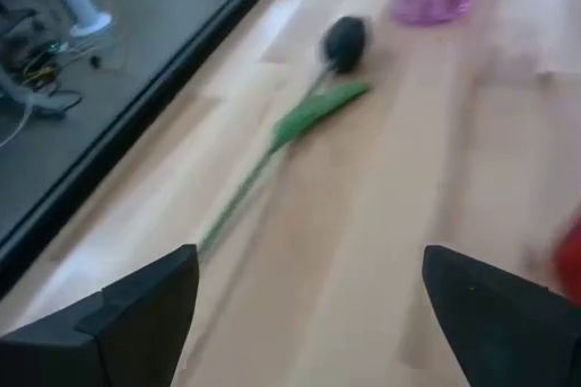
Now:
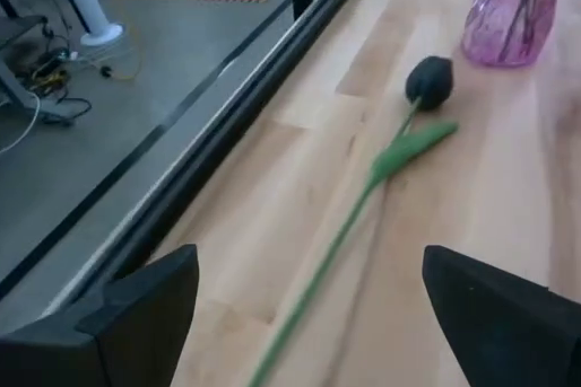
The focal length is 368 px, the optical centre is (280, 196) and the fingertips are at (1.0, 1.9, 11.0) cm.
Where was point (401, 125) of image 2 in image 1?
[310, 89]
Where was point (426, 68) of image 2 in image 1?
[338, 29]
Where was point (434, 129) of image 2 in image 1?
[345, 90]
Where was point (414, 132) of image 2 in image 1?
[324, 94]
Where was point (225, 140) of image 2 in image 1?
[140, 115]
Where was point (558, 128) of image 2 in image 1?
[472, 80]
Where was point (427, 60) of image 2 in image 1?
[341, 21]
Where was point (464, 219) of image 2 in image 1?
[359, 178]
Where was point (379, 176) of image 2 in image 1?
[279, 140]
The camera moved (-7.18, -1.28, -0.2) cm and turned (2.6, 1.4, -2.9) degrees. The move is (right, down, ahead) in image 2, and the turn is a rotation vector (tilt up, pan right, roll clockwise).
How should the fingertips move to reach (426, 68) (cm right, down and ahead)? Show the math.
In image 1: (338, 29)
Lens distortion: small
With the camera's turn undone = (338, 29) rotated by (-2.6, -1.4, 2.9) degrees = (336, 52)
Parallax in x = 336 − 426 = -90 px
Pixels from centre = 336 − 280 = 56 px
Depth = (focal length × move right − pixels from centre × move ahead) / parallax = (368 × (-7.18) − 56 × (-0.2)) / (-90) = (-2642.24 − (-11.2)) / (-90) = -2631.04 / (-90) = 29.2 cm
Right of the camera ≈ 11.7 cm
Down from the camera ≈ -10.3 cm
Offset = (right, down, depth) − fingertips = (11.7, -10.3, 29.2) − (1.0, 1.9, 11.0) = (10.7, -12.2, 18.2) cm
Between the fingers? no
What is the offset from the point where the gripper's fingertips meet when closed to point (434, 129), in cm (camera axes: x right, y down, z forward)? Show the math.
In image 1: (345, 90)
Lens distortion: small
With the camera's turn undone = (345, 90) rotated by (-2.6, -1.4, 2.9) degrees = (340, 111)
Parallax in x = 340 − 434 = -94 px
Pixels from centre = 340 − 280 = 60 px
Depth = (focal length × move right − pixels from centre × move ahead) / parallax = (368 × (-7.18) − 60 × (-0.2)) / (-94) = (-2642.24 − (-12)) / (-94) = -2630.24 / (-94) = 28.0 cm
Right of the camera ≈ 11.9 cm
Down from the camera ≈ -5.2 cm
Offset = (right, down, depth) − fingertips = (11.9, -5.2, 28.0) − (1.0, 1.9, 11.0) = (10.9, -7.1, 17.0) cm
Between the fingers? no
